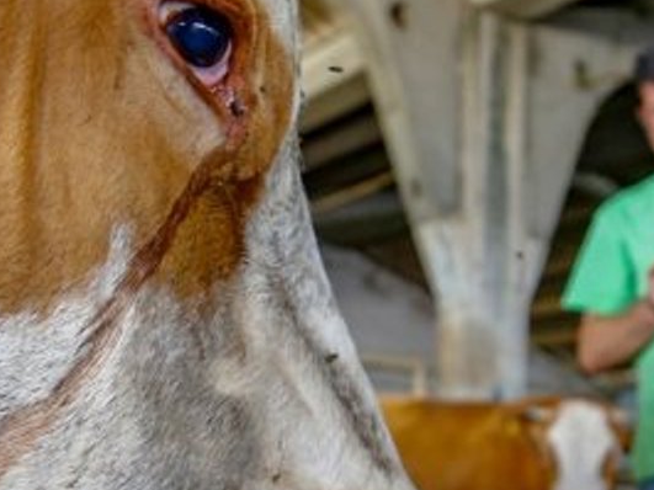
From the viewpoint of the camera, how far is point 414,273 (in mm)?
17680

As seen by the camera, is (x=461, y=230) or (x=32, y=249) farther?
(x=461, y=230)

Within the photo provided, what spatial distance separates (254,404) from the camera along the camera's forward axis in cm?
88

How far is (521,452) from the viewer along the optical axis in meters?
6.54

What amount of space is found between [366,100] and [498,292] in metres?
2.47

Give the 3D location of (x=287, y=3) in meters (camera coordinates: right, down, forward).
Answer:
(-0.03, -0.16, 0.96)

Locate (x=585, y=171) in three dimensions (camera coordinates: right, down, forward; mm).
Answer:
(1985, -561, 11231)

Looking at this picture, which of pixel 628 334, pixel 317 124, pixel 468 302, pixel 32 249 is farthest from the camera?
pixel 317 124

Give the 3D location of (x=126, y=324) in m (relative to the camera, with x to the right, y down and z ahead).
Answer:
(-0.11, 0.04, 0.81)

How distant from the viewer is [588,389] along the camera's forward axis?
17.6m

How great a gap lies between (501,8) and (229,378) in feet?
19.5

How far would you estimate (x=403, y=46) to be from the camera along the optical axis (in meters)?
6.41

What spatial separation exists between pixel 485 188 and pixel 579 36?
3.14ft

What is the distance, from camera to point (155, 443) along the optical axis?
32.3 inches

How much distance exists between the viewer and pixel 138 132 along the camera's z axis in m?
0.84

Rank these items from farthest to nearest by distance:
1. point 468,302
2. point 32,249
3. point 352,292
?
1. point 352,292
2. point 468,302
3. point 32,249

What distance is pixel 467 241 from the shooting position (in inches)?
255

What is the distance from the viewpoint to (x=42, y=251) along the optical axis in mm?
794

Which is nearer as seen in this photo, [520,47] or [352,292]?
[520,47]

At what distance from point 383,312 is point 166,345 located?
16.9 meters

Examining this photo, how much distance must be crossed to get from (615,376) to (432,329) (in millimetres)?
3140

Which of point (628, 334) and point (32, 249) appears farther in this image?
point (628, 334)

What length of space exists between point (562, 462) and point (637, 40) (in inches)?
80.7
